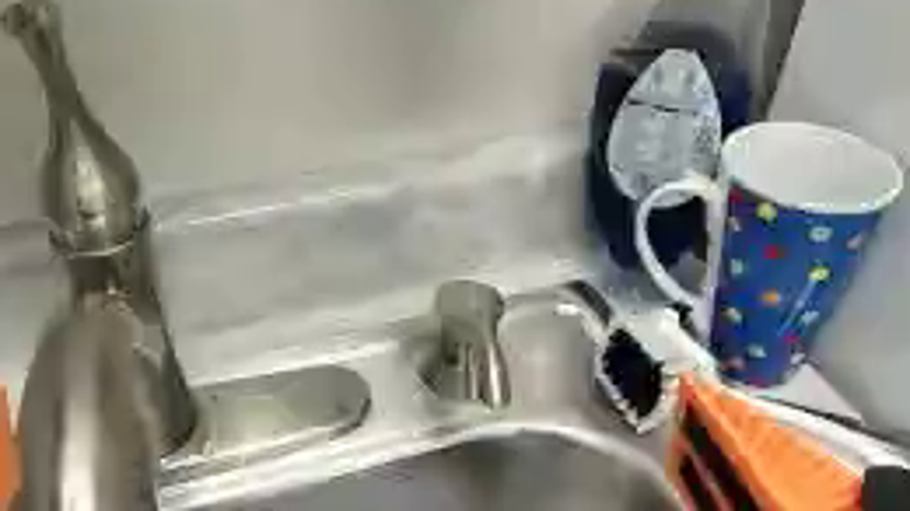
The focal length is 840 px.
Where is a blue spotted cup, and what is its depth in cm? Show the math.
Position in the image: (803, 194)
Edge pixels: (721, 149), (836, 303)
Span in pixels = √((836 − 721)² + (303 − 149)²) = 192 px
Actual span ≈ 10.6 cm
Distance = focal length × actual span / span in pixels = 840 × 10.6 / 192 = 46.4 cm
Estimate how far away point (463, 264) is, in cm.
58.4
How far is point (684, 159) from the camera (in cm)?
50.1
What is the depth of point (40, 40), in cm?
33.6
